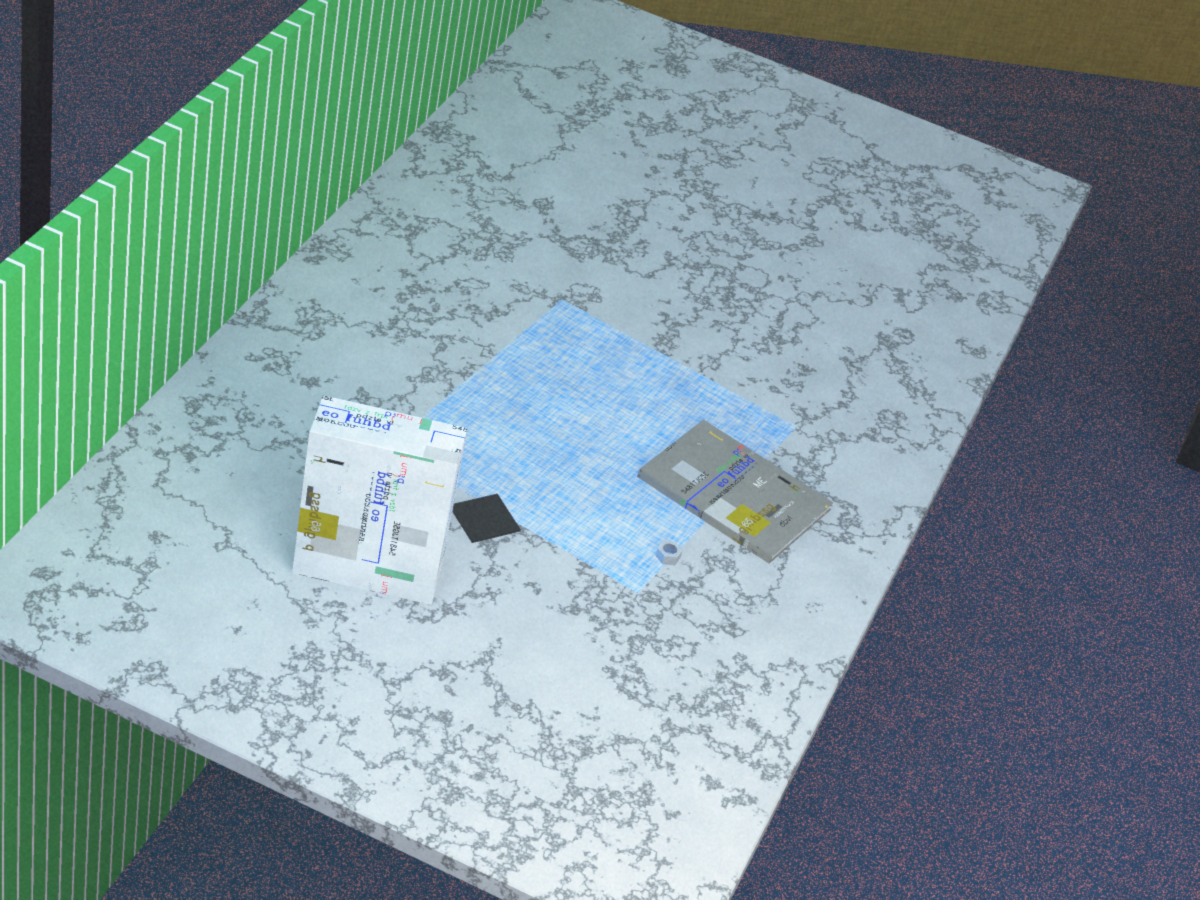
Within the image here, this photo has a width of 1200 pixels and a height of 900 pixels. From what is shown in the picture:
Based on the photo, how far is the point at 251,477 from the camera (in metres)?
2.628

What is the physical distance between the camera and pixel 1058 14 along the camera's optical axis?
531.3cm

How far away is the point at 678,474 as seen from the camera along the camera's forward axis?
274.1cm

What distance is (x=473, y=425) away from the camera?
2.760m

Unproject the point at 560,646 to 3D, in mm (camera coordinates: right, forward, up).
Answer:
(-43, 2519, -215)

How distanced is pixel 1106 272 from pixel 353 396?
2.501m

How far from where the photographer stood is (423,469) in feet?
7.874

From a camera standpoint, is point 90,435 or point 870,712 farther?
point 870,712

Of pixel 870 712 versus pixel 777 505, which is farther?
pixel 870 712

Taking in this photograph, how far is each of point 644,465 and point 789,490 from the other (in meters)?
0.177

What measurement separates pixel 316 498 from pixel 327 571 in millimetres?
107

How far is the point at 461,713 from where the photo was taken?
2423 mm

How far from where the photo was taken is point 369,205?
9.989 ft

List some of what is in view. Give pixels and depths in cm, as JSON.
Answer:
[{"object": "tile", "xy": [485, 518], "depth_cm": 264.1}, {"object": "box", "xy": [377, 499], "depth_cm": 243.7}]

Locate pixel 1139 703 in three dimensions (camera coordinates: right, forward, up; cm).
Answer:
(91.8, 391.0, -43.1)

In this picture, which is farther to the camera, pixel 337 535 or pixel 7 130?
pixel 7 130

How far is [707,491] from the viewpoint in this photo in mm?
2728

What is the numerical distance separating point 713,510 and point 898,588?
1.377m
